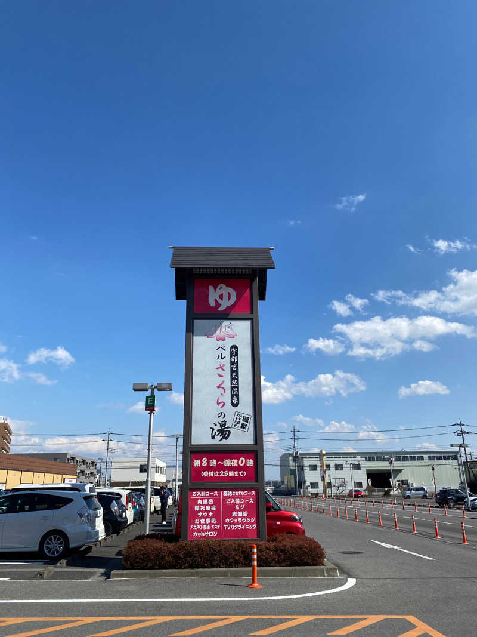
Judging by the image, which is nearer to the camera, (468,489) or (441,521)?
(441,521)

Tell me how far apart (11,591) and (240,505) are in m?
5.17

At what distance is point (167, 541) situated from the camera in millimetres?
11594

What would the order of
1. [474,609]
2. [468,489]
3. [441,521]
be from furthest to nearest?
1. [468,489]
2. [441,521]
3. [474,609]

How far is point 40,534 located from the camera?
12172 mm

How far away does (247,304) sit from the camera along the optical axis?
43.6ft

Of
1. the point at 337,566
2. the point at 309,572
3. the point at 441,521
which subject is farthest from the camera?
the point at 441,521

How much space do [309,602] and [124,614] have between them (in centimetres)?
311

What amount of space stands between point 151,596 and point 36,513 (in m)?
5.57

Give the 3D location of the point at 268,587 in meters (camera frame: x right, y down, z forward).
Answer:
(0.59, 5.29, 9.09)

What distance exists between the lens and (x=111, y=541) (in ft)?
54.9

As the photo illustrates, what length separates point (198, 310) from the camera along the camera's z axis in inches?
517

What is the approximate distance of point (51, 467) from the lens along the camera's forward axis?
5647cm

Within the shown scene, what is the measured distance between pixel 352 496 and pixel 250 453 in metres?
57.7

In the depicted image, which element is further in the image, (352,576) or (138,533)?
(138,533)

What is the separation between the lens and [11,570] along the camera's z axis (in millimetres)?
10625

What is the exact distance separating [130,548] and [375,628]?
5890 millimetres

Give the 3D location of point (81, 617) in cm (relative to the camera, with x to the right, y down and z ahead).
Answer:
(-237, 453, 699)

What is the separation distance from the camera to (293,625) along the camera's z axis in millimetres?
6570

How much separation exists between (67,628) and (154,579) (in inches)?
140

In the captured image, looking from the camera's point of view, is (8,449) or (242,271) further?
(8,449)

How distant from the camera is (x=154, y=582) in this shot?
9.44 meters

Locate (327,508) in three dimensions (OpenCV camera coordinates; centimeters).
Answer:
(812, 1738, 4228)
